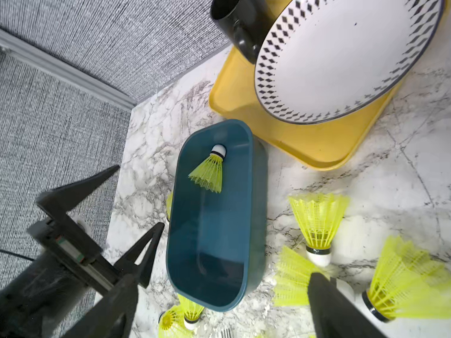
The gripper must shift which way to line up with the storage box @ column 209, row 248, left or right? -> Going by the photo, left.
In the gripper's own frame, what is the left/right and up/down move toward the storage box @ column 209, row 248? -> Move the gripper 2.5 centimeters left and 18.5 centimeters down.
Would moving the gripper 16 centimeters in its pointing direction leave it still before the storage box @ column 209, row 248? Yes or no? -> Yes
